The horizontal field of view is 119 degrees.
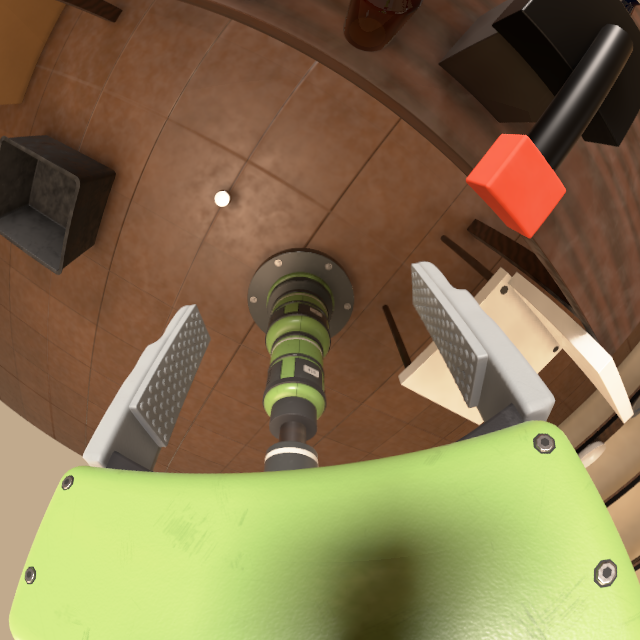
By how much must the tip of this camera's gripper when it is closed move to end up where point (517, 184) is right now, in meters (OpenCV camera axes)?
(0.109, -0.062, -0.021)

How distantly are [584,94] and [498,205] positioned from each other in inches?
3.78

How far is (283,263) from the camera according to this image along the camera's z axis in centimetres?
111.1

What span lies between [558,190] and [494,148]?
1.70 inches

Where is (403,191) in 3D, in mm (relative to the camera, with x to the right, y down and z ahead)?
(301, -463, 1019)

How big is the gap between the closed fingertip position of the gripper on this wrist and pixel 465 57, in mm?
278

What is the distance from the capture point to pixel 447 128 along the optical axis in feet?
0.906

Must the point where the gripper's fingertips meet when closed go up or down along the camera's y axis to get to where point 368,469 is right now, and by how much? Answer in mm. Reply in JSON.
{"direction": "down", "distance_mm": 31}

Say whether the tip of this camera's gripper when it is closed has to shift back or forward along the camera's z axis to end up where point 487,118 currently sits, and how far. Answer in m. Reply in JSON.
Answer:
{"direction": "forward", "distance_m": 0.120}

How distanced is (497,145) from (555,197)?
4.3 centimetres

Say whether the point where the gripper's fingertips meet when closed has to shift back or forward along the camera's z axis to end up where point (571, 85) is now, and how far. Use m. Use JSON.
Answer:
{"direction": "back", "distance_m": 0.049}

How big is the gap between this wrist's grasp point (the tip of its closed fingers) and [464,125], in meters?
0.300

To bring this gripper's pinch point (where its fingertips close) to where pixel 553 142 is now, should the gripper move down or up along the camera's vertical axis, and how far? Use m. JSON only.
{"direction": "up", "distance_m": 0.087}

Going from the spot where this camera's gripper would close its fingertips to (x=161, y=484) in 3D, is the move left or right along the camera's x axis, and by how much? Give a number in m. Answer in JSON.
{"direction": "left", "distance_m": 0.021}

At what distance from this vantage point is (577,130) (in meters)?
0.105

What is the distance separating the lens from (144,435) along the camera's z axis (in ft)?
0.294

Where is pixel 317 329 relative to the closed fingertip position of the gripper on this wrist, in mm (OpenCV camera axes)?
(0, 36, 775)

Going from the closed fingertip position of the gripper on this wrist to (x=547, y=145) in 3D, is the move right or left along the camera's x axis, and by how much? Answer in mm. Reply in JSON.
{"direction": "right", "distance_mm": 129}

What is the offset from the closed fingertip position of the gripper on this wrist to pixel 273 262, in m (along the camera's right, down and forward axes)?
(-0.163, -0.203, 0.962)

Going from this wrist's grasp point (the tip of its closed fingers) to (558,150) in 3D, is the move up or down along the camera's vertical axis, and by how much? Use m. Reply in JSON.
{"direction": "up", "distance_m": 0.083}
